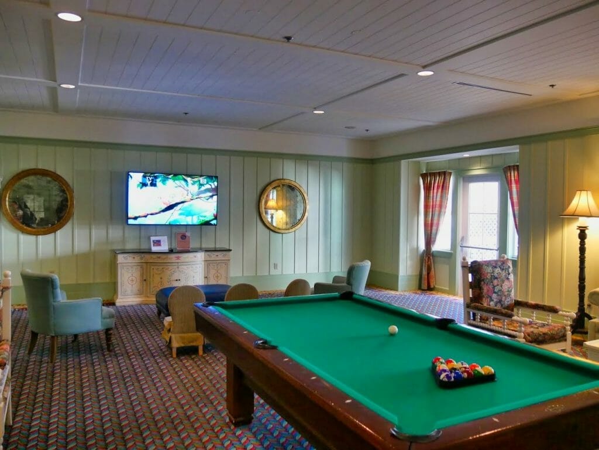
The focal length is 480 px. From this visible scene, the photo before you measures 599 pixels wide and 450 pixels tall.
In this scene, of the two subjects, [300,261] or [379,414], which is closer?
[379,414]

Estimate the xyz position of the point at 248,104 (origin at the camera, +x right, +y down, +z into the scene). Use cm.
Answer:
(-66, -157, 629)

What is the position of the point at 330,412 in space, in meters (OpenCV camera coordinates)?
(0.11, 0.65, 1.68)

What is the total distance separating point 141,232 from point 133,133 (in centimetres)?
154

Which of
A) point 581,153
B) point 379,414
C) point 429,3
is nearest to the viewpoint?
point 379,414

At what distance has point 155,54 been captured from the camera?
422 centimetres

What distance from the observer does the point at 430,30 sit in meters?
3.58

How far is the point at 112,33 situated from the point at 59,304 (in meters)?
2.47

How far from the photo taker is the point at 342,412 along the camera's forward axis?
164cm

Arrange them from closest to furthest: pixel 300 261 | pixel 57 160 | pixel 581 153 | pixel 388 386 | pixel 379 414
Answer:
pixel 379 414
pixel 388 386
pixel 581 153
pixel 57 160
pixel 300 261

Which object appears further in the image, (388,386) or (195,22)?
(195,22)

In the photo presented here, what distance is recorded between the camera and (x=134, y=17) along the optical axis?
3.43 meters

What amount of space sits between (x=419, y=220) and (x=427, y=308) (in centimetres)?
209

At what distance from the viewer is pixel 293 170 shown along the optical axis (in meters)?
8.72

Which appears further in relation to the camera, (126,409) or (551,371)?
(126,409)

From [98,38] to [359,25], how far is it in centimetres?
206

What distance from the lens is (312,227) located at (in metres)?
8.91

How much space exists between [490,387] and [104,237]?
21.9 ft

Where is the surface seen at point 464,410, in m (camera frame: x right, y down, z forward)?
(0.59, 0.67, 1.75)

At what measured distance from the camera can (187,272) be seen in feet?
24.2

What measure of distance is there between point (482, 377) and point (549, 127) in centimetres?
504

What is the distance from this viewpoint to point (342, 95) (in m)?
5.69

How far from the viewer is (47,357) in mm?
4727
